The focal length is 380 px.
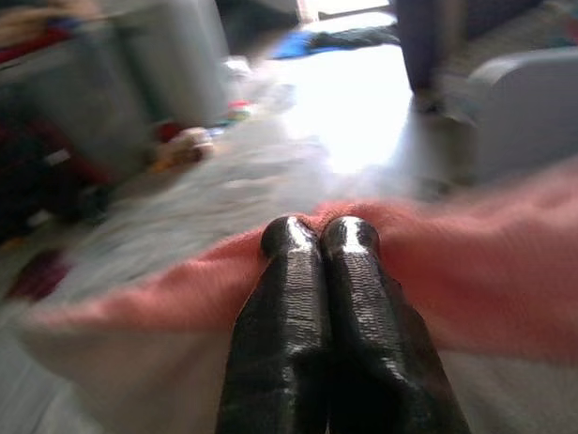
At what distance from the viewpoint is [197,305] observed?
4.07 inches

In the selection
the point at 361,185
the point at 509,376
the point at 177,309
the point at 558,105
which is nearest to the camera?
the point at 509,376

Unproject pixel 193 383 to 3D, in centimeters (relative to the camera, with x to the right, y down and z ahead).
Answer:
(-2.5, 4.4, 10.0)

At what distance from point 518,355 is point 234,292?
0.068 meters

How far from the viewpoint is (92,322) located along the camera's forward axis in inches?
4.15

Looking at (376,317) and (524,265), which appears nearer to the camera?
(376,317)

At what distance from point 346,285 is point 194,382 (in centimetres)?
5.8

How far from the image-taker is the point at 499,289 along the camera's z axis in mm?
84

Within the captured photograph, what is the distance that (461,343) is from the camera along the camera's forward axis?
0.083 meters

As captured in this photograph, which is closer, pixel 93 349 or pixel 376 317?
pixel 376 317

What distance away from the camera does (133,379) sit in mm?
108

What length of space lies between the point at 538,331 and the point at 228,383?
6.6 centimetres

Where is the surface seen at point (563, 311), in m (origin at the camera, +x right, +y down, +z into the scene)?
(0.057, 0.020, 0.078)

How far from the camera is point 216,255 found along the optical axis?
0.111m

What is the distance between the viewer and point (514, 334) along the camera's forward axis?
3.17 inches

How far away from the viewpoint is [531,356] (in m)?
0.079

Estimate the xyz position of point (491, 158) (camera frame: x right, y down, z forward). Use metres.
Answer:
(0.166, -0.048, 0.310)

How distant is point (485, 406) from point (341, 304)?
1.89 inches

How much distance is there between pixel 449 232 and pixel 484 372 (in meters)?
0.032

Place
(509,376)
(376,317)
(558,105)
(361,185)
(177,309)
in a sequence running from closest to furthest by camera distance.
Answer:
(376,317)
(509,376)
(177,309)
(558,105)
(361,185)

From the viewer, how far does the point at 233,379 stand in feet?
0.186

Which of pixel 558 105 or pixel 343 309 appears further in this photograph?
pixel 558 105
